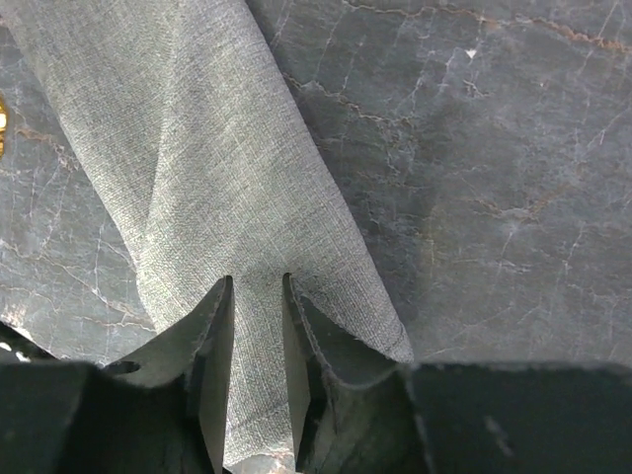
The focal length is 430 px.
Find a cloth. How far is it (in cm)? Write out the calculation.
Pixel: (158, 73)
Endpoints: (122, 234), (311, 141)
Apparent size = sqrt((311 - 122)^2 + (234 - 141)^2) = 211 px
True size ≈ 7.8 cm
Depth = focal length * true size / apparent size = 430 * 7.8 / 211 = 15.9 cm
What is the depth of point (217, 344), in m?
0.11
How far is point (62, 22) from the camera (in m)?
0.15
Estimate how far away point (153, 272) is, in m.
0.15
